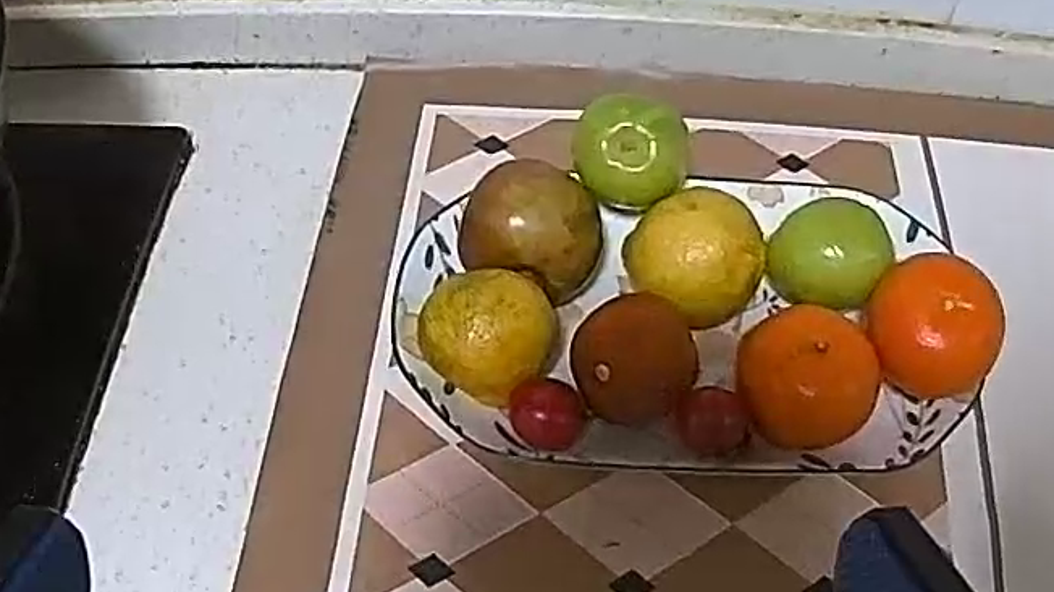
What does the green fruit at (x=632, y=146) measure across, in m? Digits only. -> 0.053
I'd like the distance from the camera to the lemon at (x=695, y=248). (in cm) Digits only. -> 42.3
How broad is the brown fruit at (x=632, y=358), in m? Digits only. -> 0.052
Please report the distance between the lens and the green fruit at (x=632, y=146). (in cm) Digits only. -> 44.0
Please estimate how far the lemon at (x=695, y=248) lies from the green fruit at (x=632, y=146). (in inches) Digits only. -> 2.1
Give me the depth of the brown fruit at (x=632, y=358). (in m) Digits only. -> 0.397
